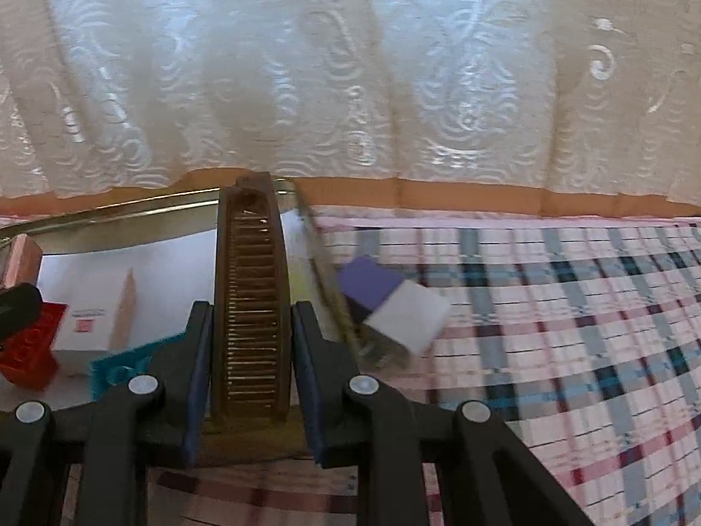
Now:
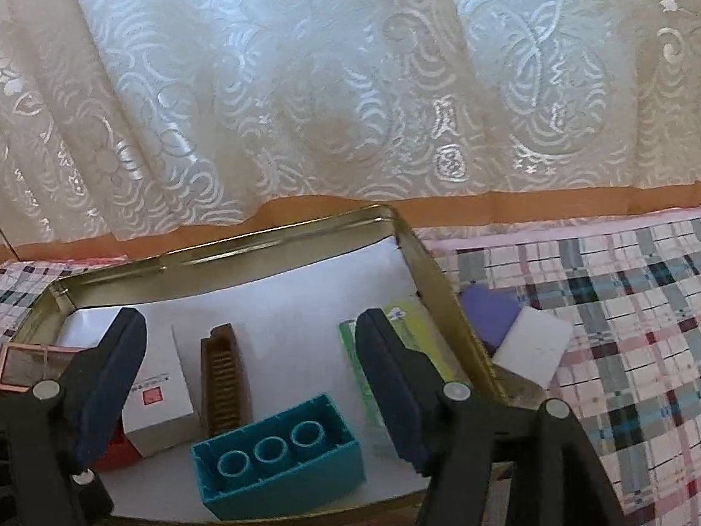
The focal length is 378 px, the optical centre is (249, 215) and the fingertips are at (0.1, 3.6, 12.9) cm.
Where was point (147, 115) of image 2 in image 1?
[90, 85]
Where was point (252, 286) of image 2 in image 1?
[166, 244]
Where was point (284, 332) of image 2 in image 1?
[190, 287]
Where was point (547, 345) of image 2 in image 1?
[425, 317]
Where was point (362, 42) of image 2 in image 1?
[281, 34]
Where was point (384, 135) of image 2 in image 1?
[295, 117]
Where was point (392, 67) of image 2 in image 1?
[306, 57]
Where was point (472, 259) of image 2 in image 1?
[369, 237]
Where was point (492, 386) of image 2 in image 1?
[356, 344]
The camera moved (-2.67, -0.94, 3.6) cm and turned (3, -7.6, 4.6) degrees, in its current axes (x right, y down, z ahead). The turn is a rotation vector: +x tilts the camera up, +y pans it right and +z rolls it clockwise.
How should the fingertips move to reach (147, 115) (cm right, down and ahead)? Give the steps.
Match in image 1: (90, 85)
Lens distortion: too large to triangulate
Depth ≈ 28.2 cm
Right of the camera ≈ -8.0 cm
Down from the camera ≈ -7.8 cm
Offset = (right, down, depth) - fingertips = (-8.0, -7.8, 28.2) - (0.1, 3.6, 12.9) = (-8.1, -11.4, 15.3) cm
Is that point where the fingertips would close? no
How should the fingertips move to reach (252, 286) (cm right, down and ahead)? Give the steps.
Match in image 1: (166, 244)
Lens distortion: small
Corrected for the turn = (166, 244) rotated by (-3, 7.6, -4.6) degrees = (220, 268)
Parallax in x = 220 - 252 = -32 px
Pixels from centre = 220 - 249 = -29 px
Depth = (focal length · move right - pixels from centre · move ahead) / parallax = (378 · (-2.67) - (-29) · 3.6) / (-32) = (-1009.26 - (-104.4)) / (-32) = -904.86 / (-32) = 28.3 cm
Right of the camera ≈ 0.3 cm
Down from the camera ≈ 5.5 cm
Offset = (right, down, depth) - fingertips = (0.3, 5.5, 28.3) - (0.1, 3.6, 12.9) = (0.2, 1.9, 15.4) cm
Is that point where the fingertips would close? no
